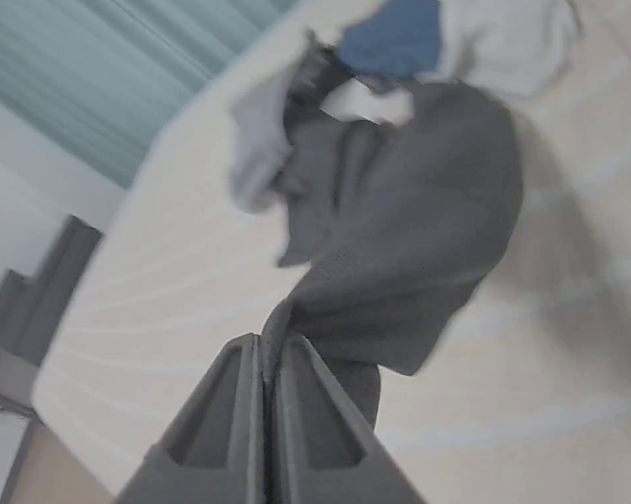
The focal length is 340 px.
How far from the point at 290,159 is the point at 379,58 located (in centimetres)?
18.2

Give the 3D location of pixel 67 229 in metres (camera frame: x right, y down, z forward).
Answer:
(-1.972, -0.088, 2.330)

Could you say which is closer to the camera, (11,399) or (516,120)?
(516,120)

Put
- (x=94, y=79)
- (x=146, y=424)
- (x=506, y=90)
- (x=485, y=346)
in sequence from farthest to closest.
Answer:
(x=94, y=79)
(x=146, y=424)
(x=506, y=90)
(x=485, y=346)

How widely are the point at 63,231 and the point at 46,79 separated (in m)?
1.22

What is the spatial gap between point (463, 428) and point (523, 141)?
0.23 meters

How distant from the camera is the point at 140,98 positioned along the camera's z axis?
5.911 ft

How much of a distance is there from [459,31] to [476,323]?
0.24 m

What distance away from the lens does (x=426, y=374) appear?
0.27 m

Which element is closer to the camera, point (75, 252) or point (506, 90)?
point (506, 90)

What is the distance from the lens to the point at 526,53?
9.92 inches

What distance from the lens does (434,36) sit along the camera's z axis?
0.969 ft

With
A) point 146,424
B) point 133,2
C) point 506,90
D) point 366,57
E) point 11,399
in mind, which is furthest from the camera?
point 11,399

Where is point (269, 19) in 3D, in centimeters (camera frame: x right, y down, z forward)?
(-19.0, -106.6, 133.7)

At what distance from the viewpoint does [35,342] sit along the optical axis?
1.97 metres

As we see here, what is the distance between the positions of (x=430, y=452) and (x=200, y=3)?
1755 mm

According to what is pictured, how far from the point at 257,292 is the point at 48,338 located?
96.66 inches

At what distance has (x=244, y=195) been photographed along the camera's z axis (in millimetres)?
500

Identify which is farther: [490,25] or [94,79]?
[94,79]

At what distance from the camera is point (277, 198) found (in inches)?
20.63

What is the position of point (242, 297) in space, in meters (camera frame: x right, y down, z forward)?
(-0.098, 0.065, 0.474)

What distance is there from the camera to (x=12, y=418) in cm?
191.9

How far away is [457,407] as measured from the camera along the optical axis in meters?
0.24
